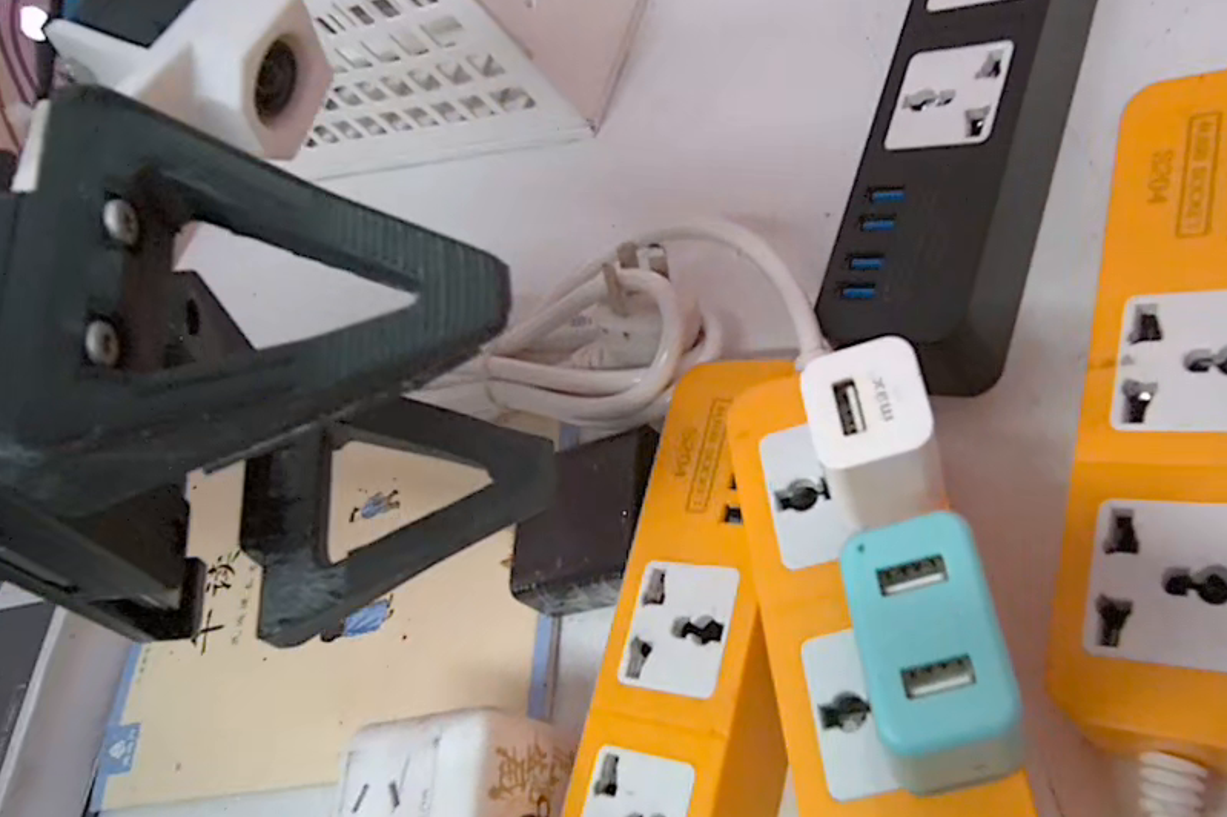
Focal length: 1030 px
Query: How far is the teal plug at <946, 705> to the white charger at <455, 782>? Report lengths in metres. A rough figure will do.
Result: approx. 0.15 metres
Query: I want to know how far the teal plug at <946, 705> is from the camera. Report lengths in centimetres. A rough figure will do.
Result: approx. 18 centimetres
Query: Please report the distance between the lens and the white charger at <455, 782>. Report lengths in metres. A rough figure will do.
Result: approx. 0.27 metres
